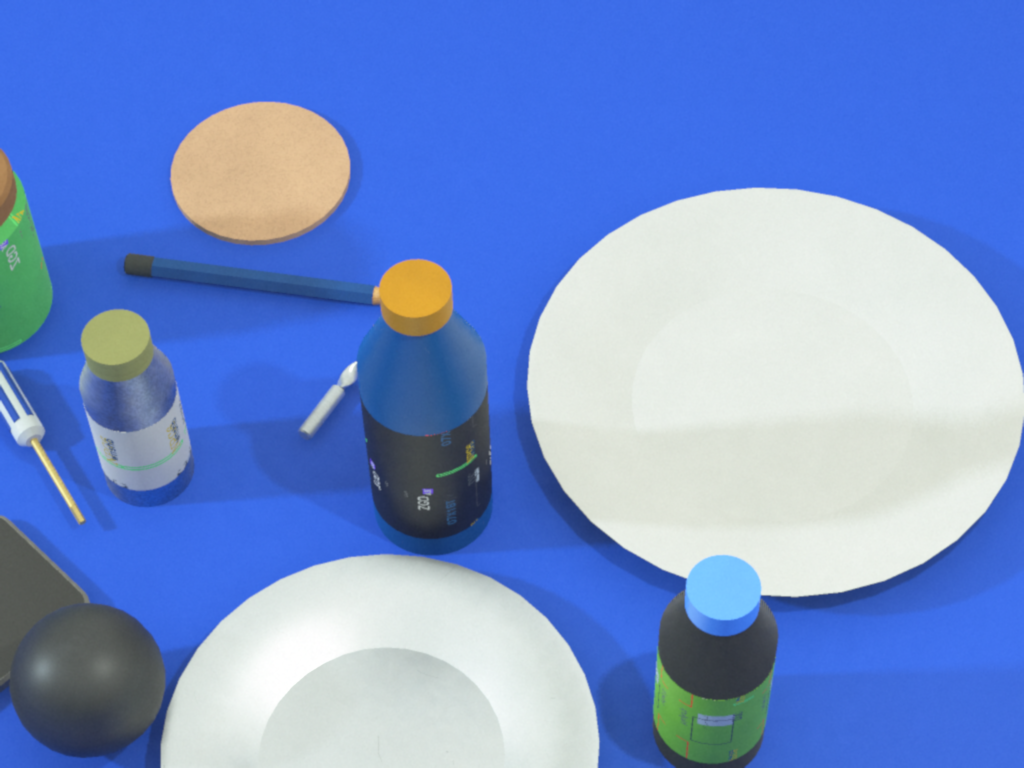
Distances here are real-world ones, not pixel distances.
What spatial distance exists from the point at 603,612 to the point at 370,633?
106 millimetres

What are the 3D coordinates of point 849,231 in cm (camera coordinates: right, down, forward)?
(16.8, -7.6, 120.1)

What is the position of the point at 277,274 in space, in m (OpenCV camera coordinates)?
(-0.116, -0.054, 1.201)

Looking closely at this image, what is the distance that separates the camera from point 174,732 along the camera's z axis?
1052 mm

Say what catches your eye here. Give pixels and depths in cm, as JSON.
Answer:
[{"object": "bottle", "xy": [425, 414], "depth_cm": 102.3}, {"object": "ball", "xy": [87, 680], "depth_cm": 101.5}]

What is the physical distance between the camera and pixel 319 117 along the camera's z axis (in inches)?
49.86

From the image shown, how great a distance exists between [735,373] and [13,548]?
35.2 centimetres

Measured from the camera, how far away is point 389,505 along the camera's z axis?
1095 mm

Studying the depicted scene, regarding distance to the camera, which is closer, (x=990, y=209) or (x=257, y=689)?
(x=257, y=689)

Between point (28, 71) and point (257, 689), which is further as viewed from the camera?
point (28, 71)

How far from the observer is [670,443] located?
1147mm

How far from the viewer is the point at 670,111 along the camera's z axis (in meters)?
1.27

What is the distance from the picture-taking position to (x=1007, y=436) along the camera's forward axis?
1127 mm

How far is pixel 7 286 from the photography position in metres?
1.15

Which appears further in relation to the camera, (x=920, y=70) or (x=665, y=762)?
(x=920, y=70)

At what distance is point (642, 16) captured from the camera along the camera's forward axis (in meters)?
1.31

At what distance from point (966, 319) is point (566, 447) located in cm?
20.7

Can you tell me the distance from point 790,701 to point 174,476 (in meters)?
0.30
